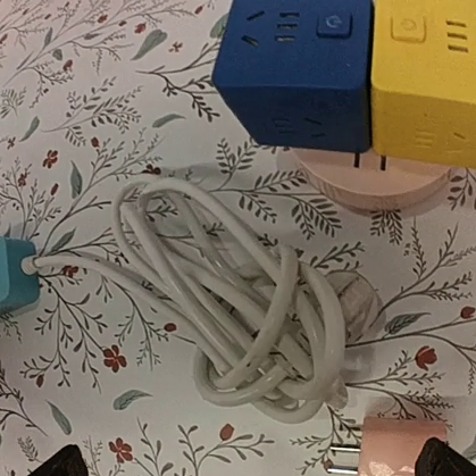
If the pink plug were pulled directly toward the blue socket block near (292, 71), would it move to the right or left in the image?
Left

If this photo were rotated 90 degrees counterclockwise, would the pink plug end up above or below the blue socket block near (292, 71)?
Above

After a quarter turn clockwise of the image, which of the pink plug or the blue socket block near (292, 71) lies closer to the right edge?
The blue socket block

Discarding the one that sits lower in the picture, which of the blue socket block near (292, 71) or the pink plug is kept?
The blue socket block

